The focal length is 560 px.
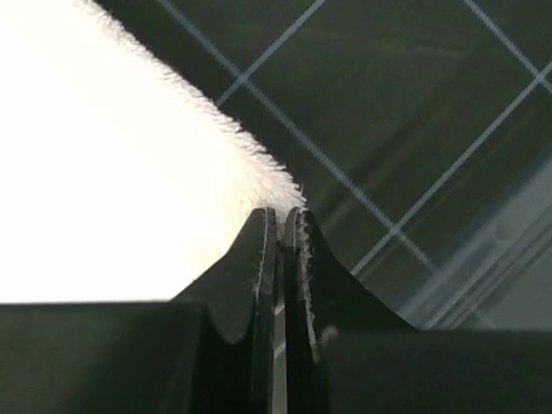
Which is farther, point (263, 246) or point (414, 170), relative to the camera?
point (414, 170)

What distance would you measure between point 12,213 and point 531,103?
245 millimetres

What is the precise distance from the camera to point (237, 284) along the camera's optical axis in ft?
0.313

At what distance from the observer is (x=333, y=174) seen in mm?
271

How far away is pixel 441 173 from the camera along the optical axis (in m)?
0.275

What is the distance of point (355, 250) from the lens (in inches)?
10.85

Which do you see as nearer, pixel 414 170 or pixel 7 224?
pixel 7 224

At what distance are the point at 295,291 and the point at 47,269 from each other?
0.162m

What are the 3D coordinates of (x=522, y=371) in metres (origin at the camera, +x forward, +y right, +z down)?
(0.033, 0.014, 0.010)

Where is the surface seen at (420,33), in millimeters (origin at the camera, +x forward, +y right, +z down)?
(267, 71, -85)

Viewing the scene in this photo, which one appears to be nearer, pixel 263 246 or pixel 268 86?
pixel 263 246

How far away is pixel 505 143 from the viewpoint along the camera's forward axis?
0.906 ft

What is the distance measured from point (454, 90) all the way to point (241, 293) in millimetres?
215

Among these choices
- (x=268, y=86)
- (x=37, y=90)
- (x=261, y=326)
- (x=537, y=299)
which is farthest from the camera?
(x=537, y=299)

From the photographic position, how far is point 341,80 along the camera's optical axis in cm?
26.7

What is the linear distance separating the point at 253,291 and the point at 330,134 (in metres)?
0.186

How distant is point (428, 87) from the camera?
10.64 inches

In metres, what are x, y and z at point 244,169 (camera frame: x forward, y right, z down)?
(0.158, -0.009, -0.011)

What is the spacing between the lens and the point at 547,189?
280mm

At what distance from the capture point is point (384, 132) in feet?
0.888

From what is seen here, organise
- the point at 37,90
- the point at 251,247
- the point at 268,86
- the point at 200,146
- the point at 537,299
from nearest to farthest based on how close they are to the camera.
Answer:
the point at 251,247 → the point at 200,146 → the point at 37,90 → the point at 268,86 → the point at 537,299

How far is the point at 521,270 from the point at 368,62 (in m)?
0.131

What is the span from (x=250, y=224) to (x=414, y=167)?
0.161 m
